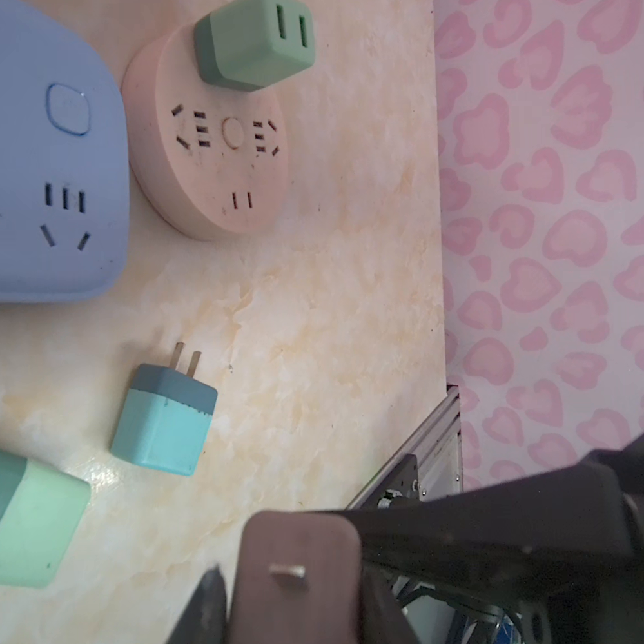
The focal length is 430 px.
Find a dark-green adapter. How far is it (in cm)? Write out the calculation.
Pixel: (254, 34)
Edges: (198, 67), (310, 15)
Size in pixels = sqrt((310 - 198)^2 + (67 - 15)^2) = 123 px
True size ≈ 6.0 cm
Depth = focal length * true size / size in pixels = 430 * 6.0 / 123 = 21.0 cm
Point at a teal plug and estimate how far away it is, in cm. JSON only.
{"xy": [164, 424], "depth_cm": 21.1}
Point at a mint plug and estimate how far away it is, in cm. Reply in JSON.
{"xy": [0, 517], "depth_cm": 15.4}
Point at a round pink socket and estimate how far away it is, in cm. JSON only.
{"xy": [216, 144], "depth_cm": 22.7}
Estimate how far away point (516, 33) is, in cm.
56.4
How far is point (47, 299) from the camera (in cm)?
16.3
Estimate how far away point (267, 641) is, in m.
0.08
